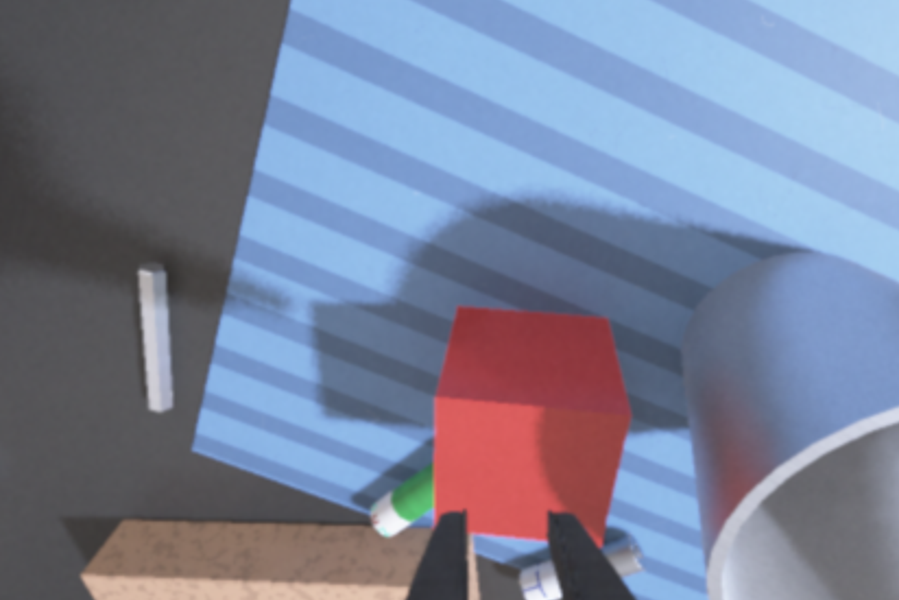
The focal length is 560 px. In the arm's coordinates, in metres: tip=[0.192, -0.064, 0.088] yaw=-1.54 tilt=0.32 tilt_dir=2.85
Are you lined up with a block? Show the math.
Block: at (529, 422)
Spot straight below the gripper: (511, 408)
Offset right in the picture: about 0.004 m
Offset up in the picture: about -0.004 m
Picture right, in the arm's axes = (cos(yaw), sin(yaw)) = (cos(-1.54), sin(-1.54)) = (0.031, -1.000)
Picture up, in the arm's axes = (-sin(yaw), cos(yaw)) = (1.000, 0.031)
Move = offset right * picture right + offset up * picture up = 0.004 * (0.031, -1.000) + (-0.004) * (1.000, 0.031) = (-0.004, -0.004) m
Goal = tip + move = (0.192, -0.064) + (-0.004, -0.004) = (0.188, -0.068) m
Distance to move = sqrt((-0.004)^2 + (-0.004)^2) = 0.006 m
Lined up (within 0.02 m)? 0.006 < 0.02, so yes
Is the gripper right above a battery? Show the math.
Battery: at (404, 502)
Spot straight below the gripper: (511, 408)
Offset right in the picture: about -0.037 m
Offset up in the picture: about -0.078 m
Picture right, in the arm's axes = (cos(yaw), sin(yaw)) = (cos(-1.54), sin(-1.54)) = (0.031, -1.000)
Picture up, in the arm's axes = (-sin(yaw), cos(yaw)) = (1.000, 0.031)
Move = offset right * picture right + offset up * picture up = -0.037 * (0.031, -1.000) + (-0.078) * (1.000, 0.031) = (-0.079, 0.035) m
Goal = tip + move = (0.192, -0.064) + (-0.079, 0.035) = (0.113, -0.029) m
Distance to move = sqrt((-0.079)^2 + 0.035^2) = 0.086 m
Lined up (within 0.02 m)? 0.086 >= 0.02, so no
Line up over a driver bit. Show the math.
Driver bit: at (156, 334)
Spot straight below the gripper: (511, 408)
Offset right in the picture: about -0.123 m
Offset up in the picture: about -0.013 m (measured in the arm's xy plane; from this camera angle, the point appears above the landing spot)
Picture right, in the arm's axes = (cos(yaw), sin(yaw)) = (cos(-1.54), sin(-1.54)) = (0.031, -1.000)
Picture up, in the arm's axes = (-sin(yaw), cos(yaw)) = (1.000, 0.031)
Move = offset right * picture right + offset up * picture up = -0.123 * (0.031, -1.000) + (-0.013) * (1.000, 0.031) = (-0.017, 0.123) m
Goal = tip + move = (0.192, -0.064) + (-0.017, 0.123) = (0.175, 0.059) m
Distance to move = sqrt((-0.017)^2 + 0.123^2) = 0.124 m
Lined up before the move (within 0.02 m)? 0.124 >= 0.02, so no
